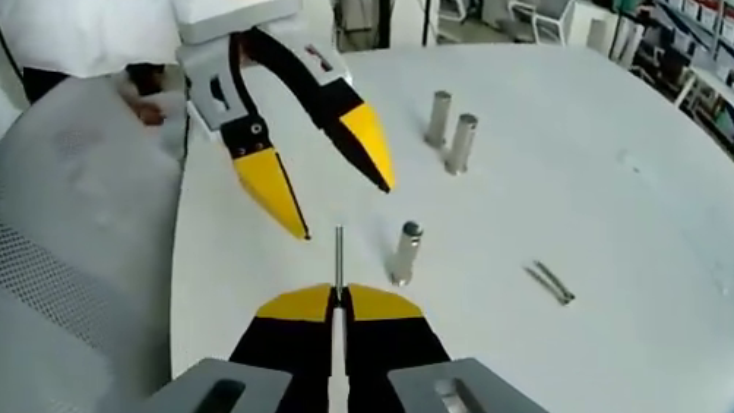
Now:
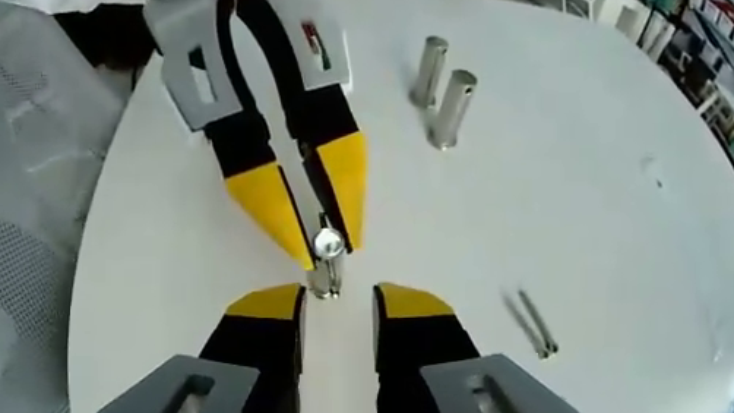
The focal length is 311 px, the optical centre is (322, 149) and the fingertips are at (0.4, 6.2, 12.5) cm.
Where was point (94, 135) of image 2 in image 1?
[159, 194]
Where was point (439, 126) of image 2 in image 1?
[452, 158]
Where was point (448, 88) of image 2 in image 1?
[456, 130]
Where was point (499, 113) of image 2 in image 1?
[500, 142]
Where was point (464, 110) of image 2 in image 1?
[470, 143]
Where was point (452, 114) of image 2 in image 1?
[461, 148]
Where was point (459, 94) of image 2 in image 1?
[465, 132]
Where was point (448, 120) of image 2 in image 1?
[458, 153]
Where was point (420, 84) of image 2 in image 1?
[432, 129]
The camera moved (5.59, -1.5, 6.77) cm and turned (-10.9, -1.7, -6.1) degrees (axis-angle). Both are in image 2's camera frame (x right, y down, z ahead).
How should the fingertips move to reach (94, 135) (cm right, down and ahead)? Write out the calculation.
Same point in image 1: (159, 194)
Lens distortion: too large to triangulate
Depth by eye: about 23.9 cm
Right of the camera: about -21.8 cm
Down from the camera: about -1.4 cm
Offset = (right, down, depth) - fingertips = (-21.8, -1.4, 23.9) - (0.4, 6.2, 12.5) = (-22.2, -7.6, 11.4) cm
Is that point where the fingertips would close? no
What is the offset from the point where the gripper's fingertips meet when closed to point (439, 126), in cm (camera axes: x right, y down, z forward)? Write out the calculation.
Same point in image 1: (452, 158)
Lens distortion: too large to triangulate
Depth by eye: about 22.8 cm
Right of the camera: about 9.1 cm
Down from the camera: about -1.8 cm
Offset = (right, down, depth) - fingertips = (9.1, -1.8, 22.8) - (0.4, 6.2, 12.5) = (8.7, -8.0, 10.3) cm
Is that point where the fingertips would close? no
